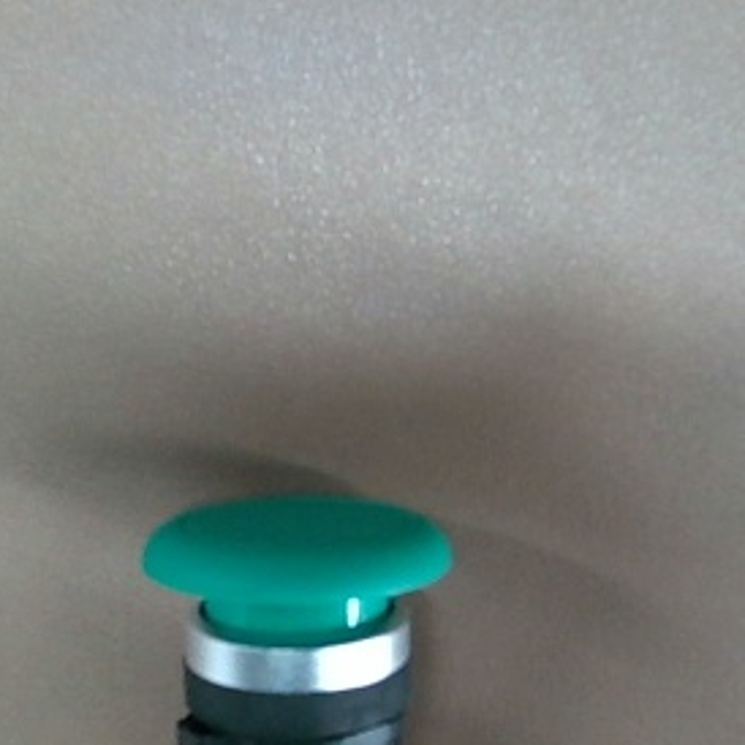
physical length of the green cap at <295, 553> - 4 cm
camera range to the green cap at <295, 553> - 12 cm
